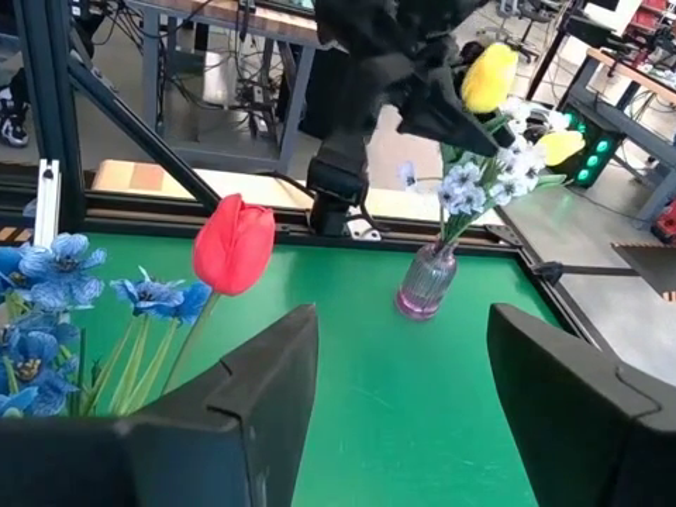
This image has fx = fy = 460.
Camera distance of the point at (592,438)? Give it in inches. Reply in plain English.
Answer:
2.6 in, roughly.
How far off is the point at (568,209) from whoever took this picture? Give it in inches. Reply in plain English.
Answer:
The point at (568,209) sits about 125.5 in away.
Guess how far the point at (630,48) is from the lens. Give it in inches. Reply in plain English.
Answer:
Somewhere near 131.0 in.
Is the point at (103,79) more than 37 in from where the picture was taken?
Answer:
No.
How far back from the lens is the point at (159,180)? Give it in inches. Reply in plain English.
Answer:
The point at (159,180) sits about 30.6 in away.
